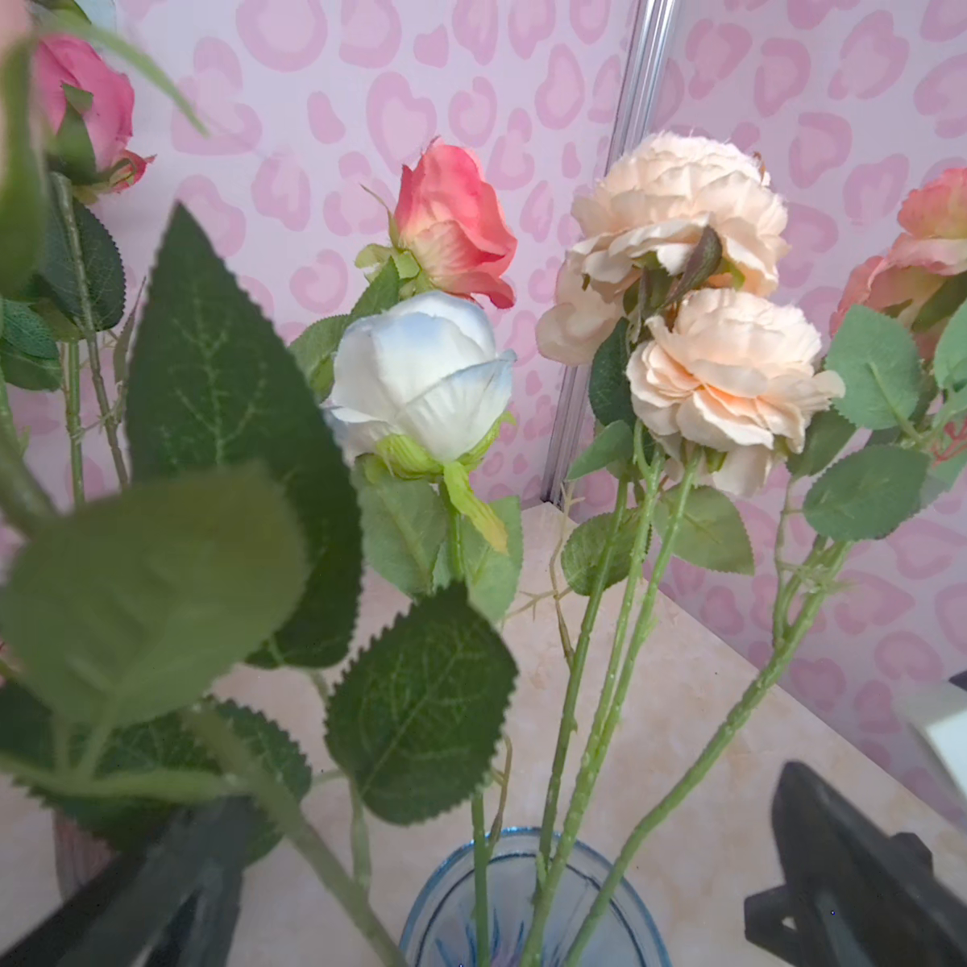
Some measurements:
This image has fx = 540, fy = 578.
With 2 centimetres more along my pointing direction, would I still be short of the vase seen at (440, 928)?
yes
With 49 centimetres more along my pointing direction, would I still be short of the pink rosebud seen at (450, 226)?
no
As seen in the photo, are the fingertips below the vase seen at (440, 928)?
no
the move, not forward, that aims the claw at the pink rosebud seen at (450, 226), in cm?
left: 2.4 centimetres; up: 7.4 centimetres
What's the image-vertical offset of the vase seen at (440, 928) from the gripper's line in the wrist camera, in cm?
down: 14.6 centimetres
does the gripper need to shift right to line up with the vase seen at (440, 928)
no
